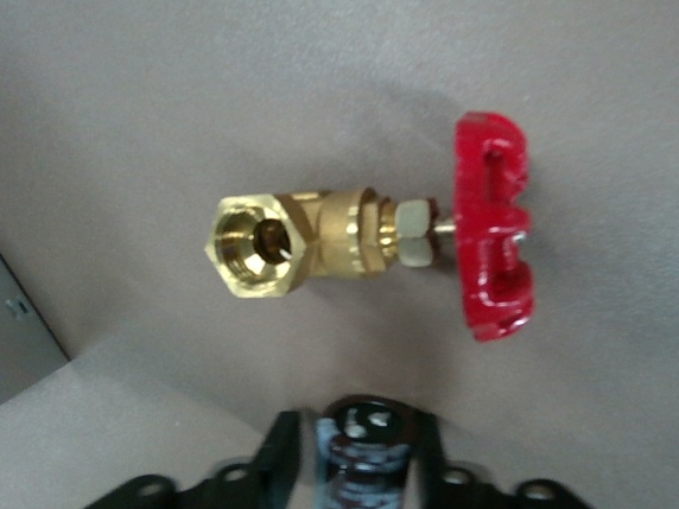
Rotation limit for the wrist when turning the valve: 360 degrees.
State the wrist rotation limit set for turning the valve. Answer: 360 degrees
What size is the red handwheel at pixel (493, 228) along its longest edge (inches)? Round it. Answer: I'd put the red handwheel at pixel (493, 228) at 2 inches.
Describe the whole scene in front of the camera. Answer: A gold-coloured valve with a red handwheel lies on its side on a plain grey surface. Black gripper parts and a dark, shiny rounded piece show at the bottom edge, and a flat grey panel is partly visible at the left. The image is slightly blurry.
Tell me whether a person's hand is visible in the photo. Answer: No
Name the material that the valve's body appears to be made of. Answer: Brass or a similar gold-coloured metal
